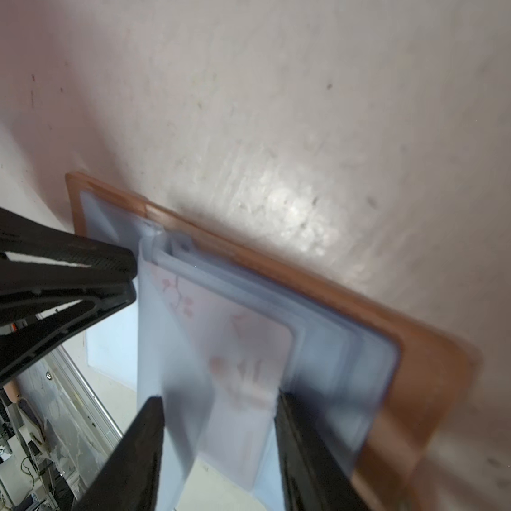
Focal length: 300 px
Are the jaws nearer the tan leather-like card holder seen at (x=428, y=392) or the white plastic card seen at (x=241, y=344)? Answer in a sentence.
Of the two candidates, the tan leather-like card holder seen at (x=428, y=392) and the white plastic card seen at (x=241, y=344), the one nearest the TCP is the white plastic card.
